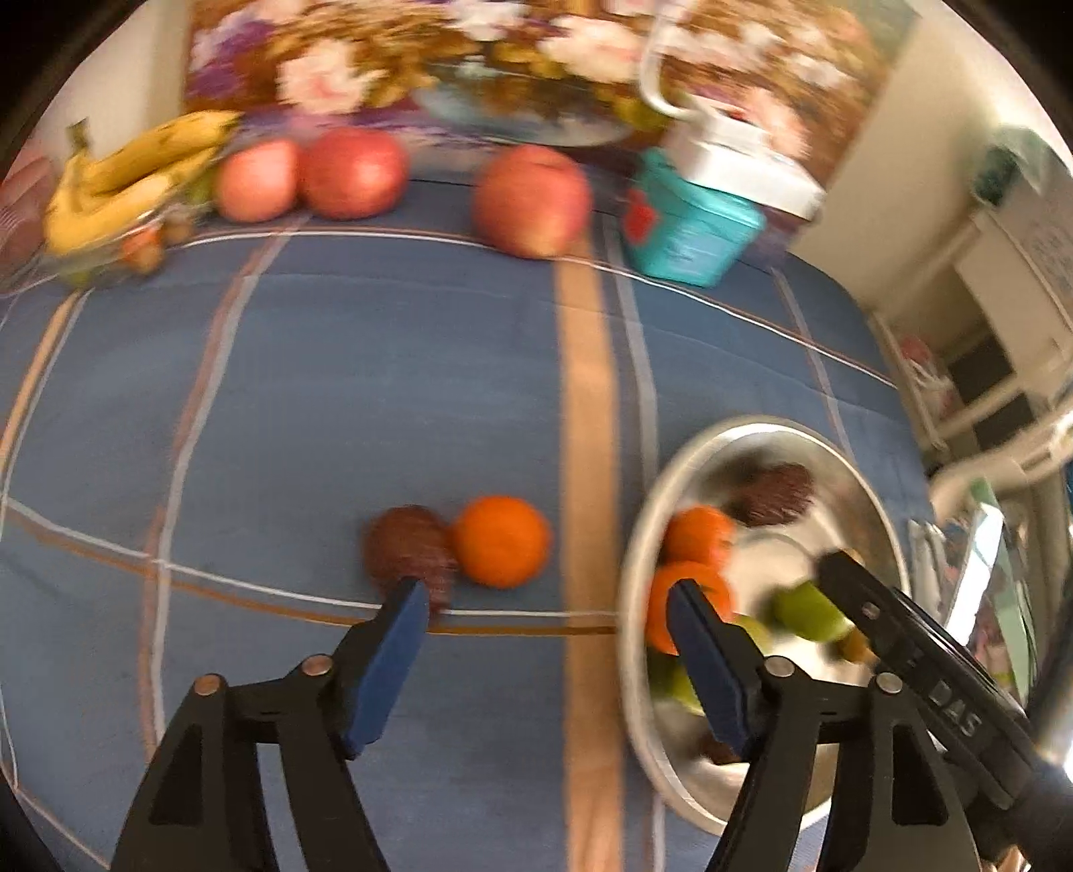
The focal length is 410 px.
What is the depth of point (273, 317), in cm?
17.9
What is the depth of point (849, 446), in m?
0.27
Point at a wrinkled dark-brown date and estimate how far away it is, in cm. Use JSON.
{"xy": [408, 540], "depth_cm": 13.8}
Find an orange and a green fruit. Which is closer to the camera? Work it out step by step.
Orange: at (501, 537), depth ~ 14.6 cm
Green fruit: at (806, 613), depth ~ 17.3 cm
Depths: 14.6 < 17.3
Answer: orange
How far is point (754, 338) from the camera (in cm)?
27.8
